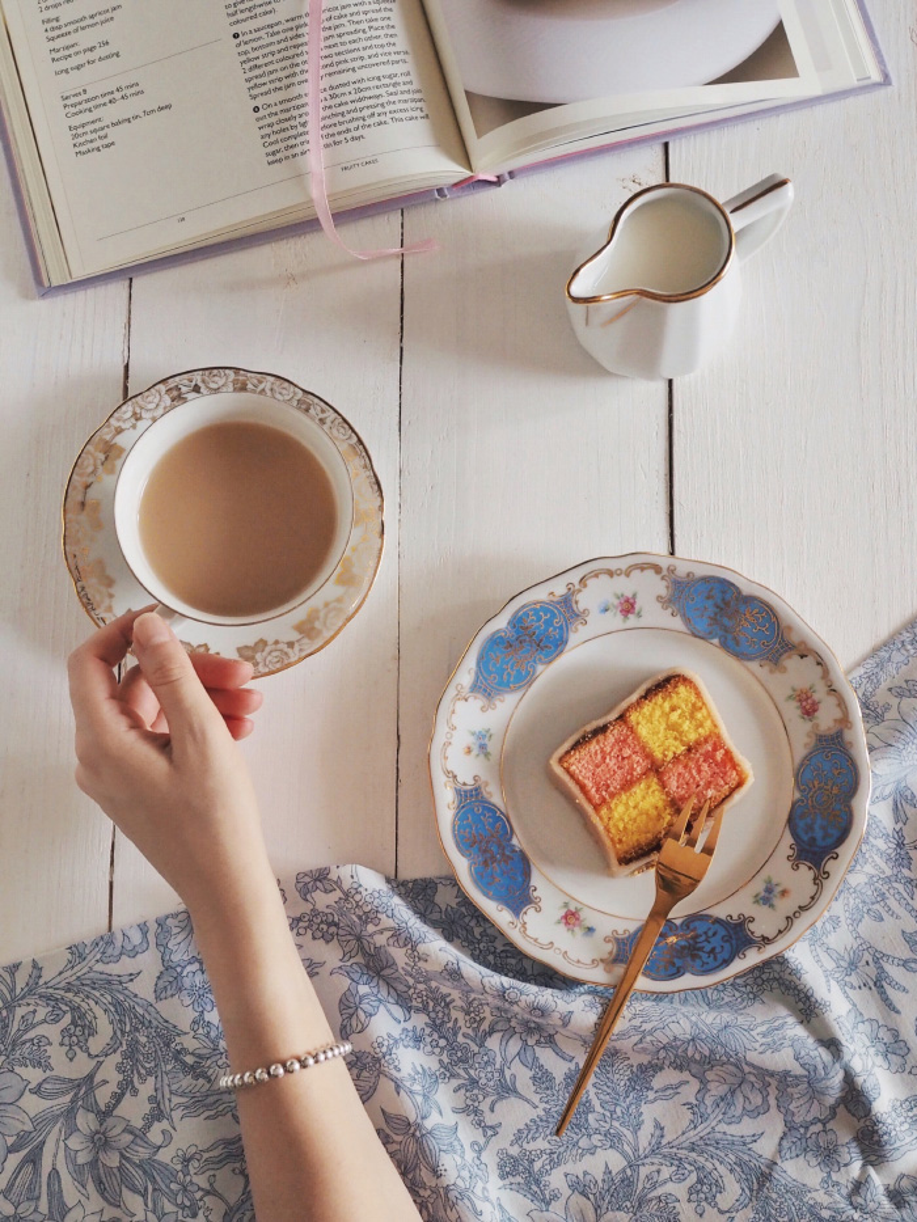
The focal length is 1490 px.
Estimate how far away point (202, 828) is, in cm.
55.2
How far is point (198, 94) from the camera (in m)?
0.639
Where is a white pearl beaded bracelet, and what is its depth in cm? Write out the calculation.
Pixel: (286, 1066)
Edge pixels: (220, 1087), (353, 1045)
Apparent size = √((353 - 220)² + (1087 - 1045)²) = 139 px
Physical size ≈ 5.1 cm
Depth = focal length · physical size / apparent size = 1490 · 5.1 / 139 = 54.7 cm
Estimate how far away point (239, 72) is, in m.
0.637
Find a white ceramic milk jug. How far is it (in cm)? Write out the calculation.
Pixel: (670, 277)
Edge pixels: (594, 355), (772, 174)
Apparent size = √((772 - 594)² + (355 - 174)²) = 254 px
Physical size ≈ 10.3 cm
Depth = focal length · physical size / apparent size = 1490 · 10.3 / 254 = 60.4 cm
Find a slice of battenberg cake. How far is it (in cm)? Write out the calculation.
Pixel: (650, 768)
Edge pixels: (590, 825), (713, 705)
Apparent size = √((713 - 590)² + (825 - 705)²) = 172 px
Physical size ≈ 7.1 cm
Depth = focal length · physical size / apparent size = 1490 · 7.1 / 172 = 61.5 cm
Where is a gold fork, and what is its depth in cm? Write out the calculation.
Pixel: (670, 892)
Edge pixels: (557, 1136), (709, 803)
Apparent size = √((709 - 557)² + (1136 - 803)²) = 366 px
Physical size ≈ 14.7 cm
Depth = focal length · physical size / apparent size = 1490 · 14.7 / 366 = 59.8 cm
